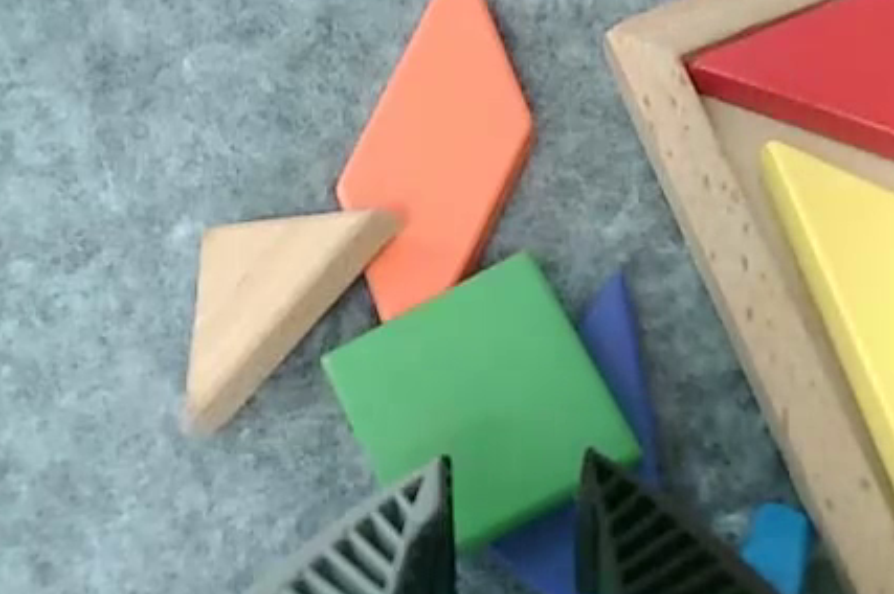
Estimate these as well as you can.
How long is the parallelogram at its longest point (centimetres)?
5.0 centimeters

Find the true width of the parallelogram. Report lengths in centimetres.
2.7 centimeters

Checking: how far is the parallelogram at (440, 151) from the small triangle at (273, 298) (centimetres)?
3.6 centimeters

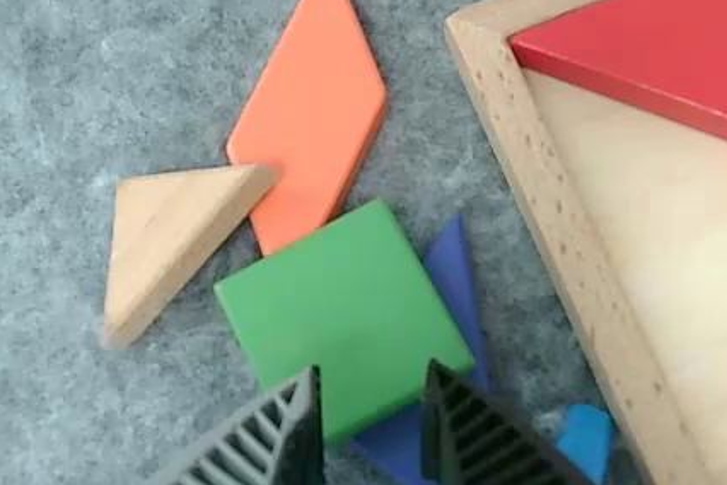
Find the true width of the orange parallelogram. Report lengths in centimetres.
2.7 centimeters

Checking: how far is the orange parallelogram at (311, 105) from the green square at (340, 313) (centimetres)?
4.7 centimeters

